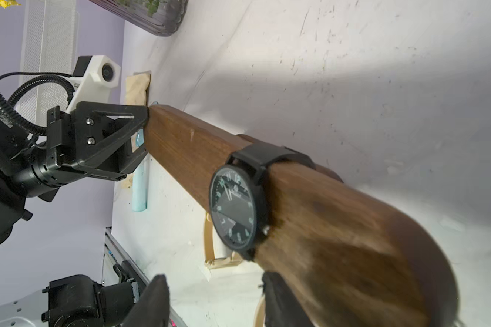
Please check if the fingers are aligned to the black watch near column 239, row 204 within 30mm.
Yep.
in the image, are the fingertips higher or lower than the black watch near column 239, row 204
Lower.
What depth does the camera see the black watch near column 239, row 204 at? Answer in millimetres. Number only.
124
